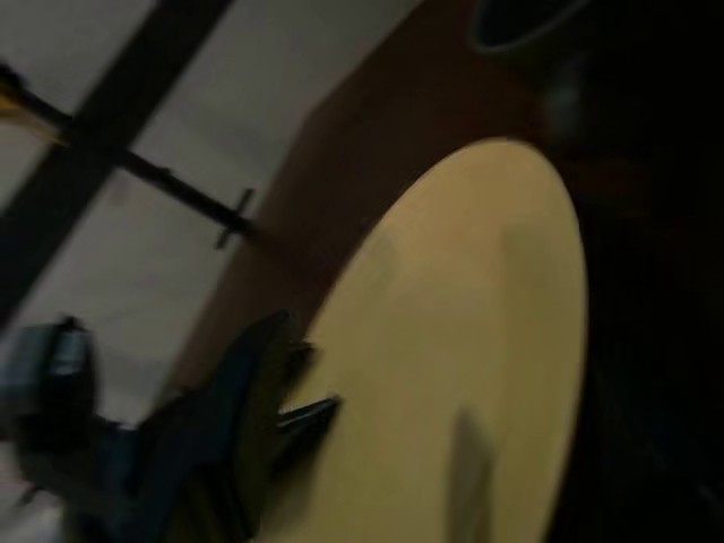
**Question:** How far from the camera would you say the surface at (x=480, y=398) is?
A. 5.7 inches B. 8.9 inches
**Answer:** A

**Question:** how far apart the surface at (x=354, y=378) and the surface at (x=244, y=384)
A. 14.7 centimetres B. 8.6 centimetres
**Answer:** A

